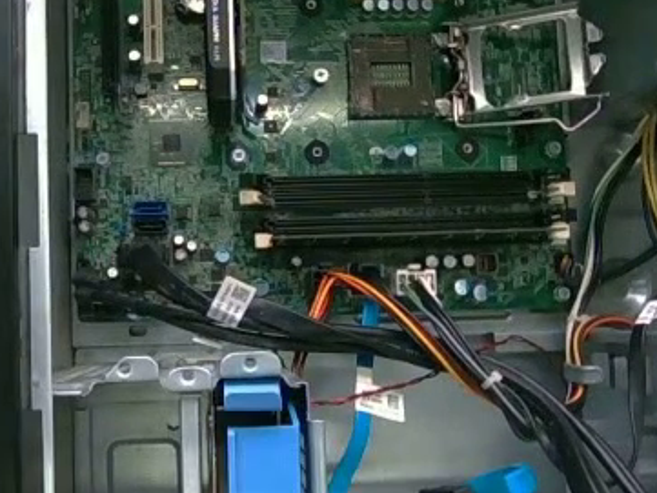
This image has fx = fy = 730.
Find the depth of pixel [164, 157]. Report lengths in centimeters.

34.8 cm

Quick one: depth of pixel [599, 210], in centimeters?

37.5 cm

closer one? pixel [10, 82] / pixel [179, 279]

pixel [10, 82]

